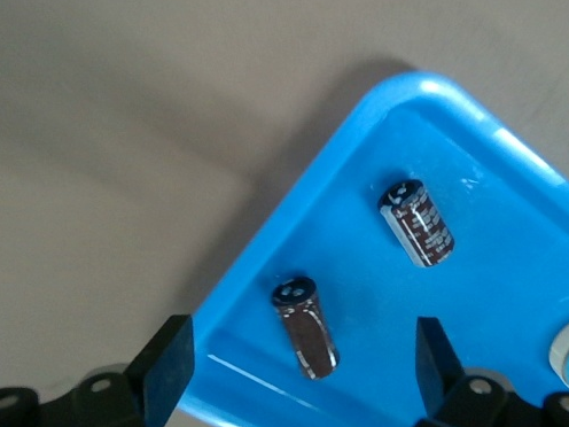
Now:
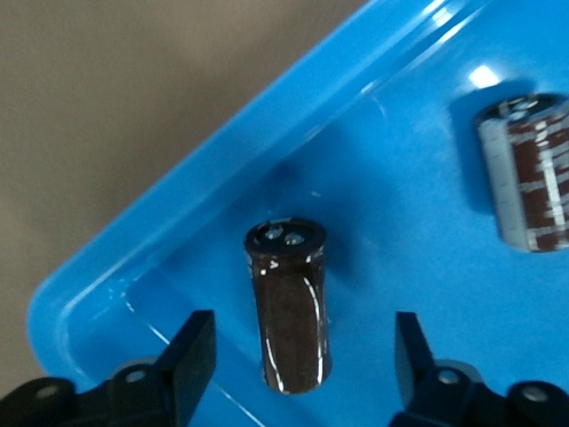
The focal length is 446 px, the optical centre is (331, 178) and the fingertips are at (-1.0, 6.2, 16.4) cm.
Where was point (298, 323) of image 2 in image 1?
[313, 337]
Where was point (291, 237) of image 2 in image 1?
[296, 291]
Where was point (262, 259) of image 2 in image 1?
[284, 309]
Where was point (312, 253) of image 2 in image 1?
[311, 297]
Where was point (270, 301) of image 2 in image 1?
[294, 330]
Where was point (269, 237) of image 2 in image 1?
[284, 294]
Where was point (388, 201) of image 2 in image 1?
[345, 254]
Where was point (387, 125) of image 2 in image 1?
[333, 215]
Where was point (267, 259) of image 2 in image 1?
[287, 308]
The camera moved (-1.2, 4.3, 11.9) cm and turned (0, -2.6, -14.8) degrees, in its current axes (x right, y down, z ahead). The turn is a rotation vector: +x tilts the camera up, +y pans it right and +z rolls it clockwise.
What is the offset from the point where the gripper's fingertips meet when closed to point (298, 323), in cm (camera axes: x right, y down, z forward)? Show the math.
Same point in image 1: (313, 337)
Lens distortion: small
Corrected for the turn = (313, 337) rotated by (0, 2.6, 14.8) degrees = (293, 329)
Parallax in y = 329 − 323 = 6 px, too small to triangulate
Estimated depth ≈ 15.7 cm
Right of the camera = (x − centre x) × depth / focal length = (298 − 331) × 15.7 / 446 = -1.2 cm
Down from the camera = (y − centre y) × depth / focal length = (323 − 178) × 15.7 / 446 = 5.1 cm
From the fingertips = (right, down, depth) − fingertips = (-1.2, 5.1, 15.7) − (-1.0, 6.2, 16.4) = (-0.2, -1.1, -0.7) cm
If I closed now, would that point be between the fingertips? maybe
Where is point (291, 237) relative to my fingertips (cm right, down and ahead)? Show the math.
Same point in image 1: (296, 291)
Lens distortion: small
Corrected for the turn = (296, 291) rotated by (0, 2.6, 14.8) degrees = (289, 281)
Parallax in y = 281 − 237 = 44 px
Pixels from centre = 281 − 178 = 103 px
Depth = (focal length × move down − pixels from centre × move ahead) / parallax = (446 × 4.3 − 103 × 11.9) / 44 = (1917.8 − 1225.7) / 44 = 692.1 / 44 = 15.7 cm
Right of the camera = (x − centre x) × depth / focal length = (291 − 331) × 15.7 / 446 = -1.4 cm
Down from the camera = (y − centre y) × depth / focal length = (237 − 178) × 15.7 / 446 = 2.1 cm
From the fingertips = (right, down, depth) − fingertips = (-1.4, 2.1, 15.7) − (-1.0, 6.2, 16.4) = (-0.4, -4.1, -0.7) cm
If I closed now, would that point be between the fingertips? no
